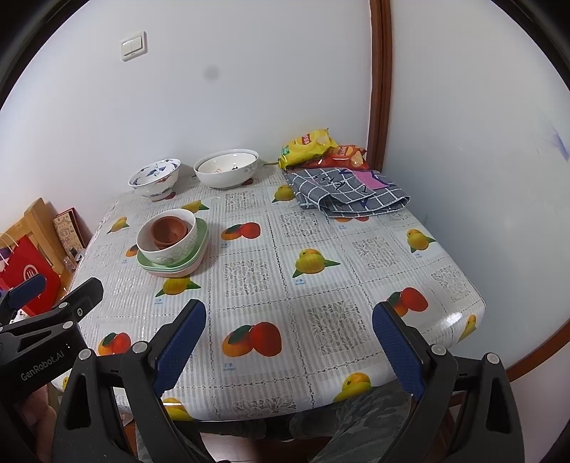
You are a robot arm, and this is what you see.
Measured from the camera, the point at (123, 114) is 48.7 cm away.
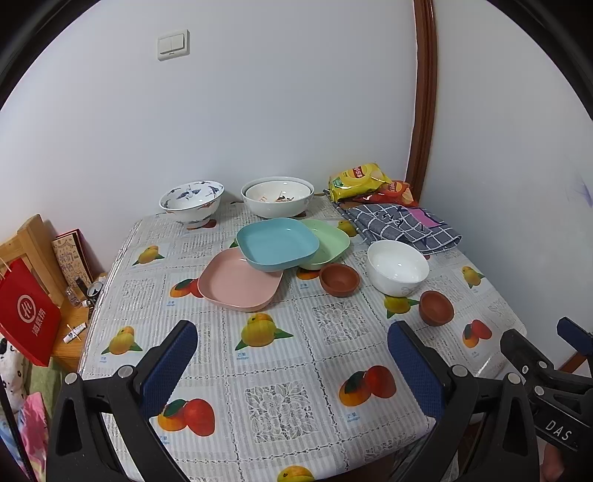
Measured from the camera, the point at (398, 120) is 64.4 cm away.
